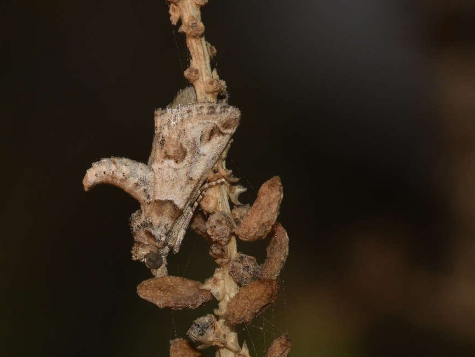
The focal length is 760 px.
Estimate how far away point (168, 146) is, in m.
0.055
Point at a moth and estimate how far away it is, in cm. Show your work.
Position in the image: (170, 174)
Edges: (132, 254), (206, 102)
Span in pixels = √((206 - 132)² + (254 - 102)²) = 169 px
Real span ≈ 1.2 cm
Depth = focal length · real span / span in pixels = 760 · 1.2 / 169 = 5.4 cm
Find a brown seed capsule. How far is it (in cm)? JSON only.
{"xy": [173, 292], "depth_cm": 5.4}
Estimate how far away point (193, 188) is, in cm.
5.5
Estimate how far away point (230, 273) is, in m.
0.054
